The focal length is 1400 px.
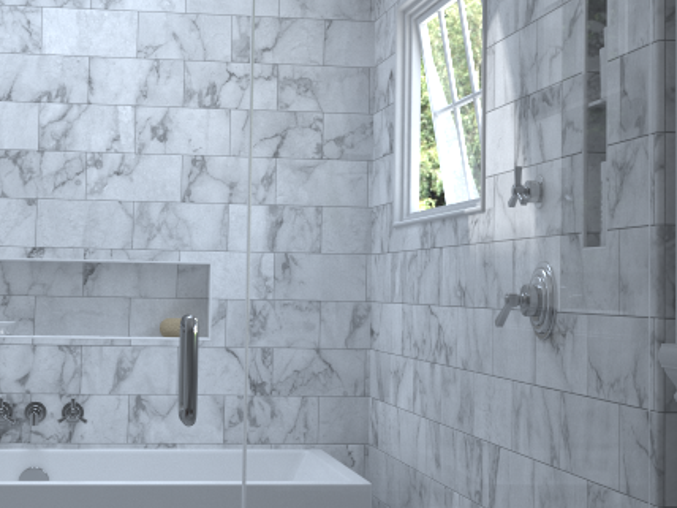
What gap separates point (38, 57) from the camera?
6860 millimetres

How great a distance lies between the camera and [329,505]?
5.66 meters

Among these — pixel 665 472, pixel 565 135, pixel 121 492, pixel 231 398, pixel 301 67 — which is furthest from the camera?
pixel 301 67

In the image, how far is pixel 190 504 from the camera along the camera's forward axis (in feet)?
17.8

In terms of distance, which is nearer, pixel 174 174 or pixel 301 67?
pixel 174 174

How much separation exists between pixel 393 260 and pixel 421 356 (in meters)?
0.65

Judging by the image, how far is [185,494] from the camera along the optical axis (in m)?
5.44

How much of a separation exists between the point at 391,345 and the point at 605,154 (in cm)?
139

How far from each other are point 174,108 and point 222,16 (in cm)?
62

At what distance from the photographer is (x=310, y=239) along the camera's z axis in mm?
6853

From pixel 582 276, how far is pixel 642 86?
853 millimetres

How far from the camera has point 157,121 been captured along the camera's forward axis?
22.5ft

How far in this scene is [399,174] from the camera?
6.82m

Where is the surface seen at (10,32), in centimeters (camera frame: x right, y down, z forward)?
(-164, -110, 689)

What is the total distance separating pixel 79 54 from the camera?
22.7 feet

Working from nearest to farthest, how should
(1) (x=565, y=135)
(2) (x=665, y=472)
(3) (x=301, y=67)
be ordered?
(2) (x=665, y=472) → (1) (x=565, y=135) → (3) (x=301, y=67)

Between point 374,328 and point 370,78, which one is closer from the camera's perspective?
point 374,328

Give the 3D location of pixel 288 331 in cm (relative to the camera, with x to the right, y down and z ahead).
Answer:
(-24, 36, 663)

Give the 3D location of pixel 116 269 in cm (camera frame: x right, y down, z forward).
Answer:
(-105, 7, 658)

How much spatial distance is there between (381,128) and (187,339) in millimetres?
4896

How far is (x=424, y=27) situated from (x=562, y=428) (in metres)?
2.63

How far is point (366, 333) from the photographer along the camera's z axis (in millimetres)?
6777

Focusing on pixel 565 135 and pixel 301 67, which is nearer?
pixel 565 135
